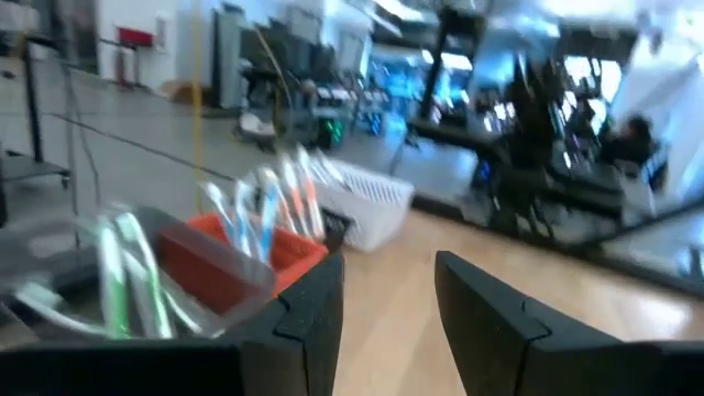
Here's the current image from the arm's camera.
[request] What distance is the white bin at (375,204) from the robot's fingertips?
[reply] 393 mm.
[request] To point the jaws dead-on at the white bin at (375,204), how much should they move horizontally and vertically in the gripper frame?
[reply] 18 mm right; 119 mm down.
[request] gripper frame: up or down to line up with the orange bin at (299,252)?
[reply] Down.
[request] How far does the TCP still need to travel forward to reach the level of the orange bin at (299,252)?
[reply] 272 mm.
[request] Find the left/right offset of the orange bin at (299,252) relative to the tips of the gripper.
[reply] 75 mm left.
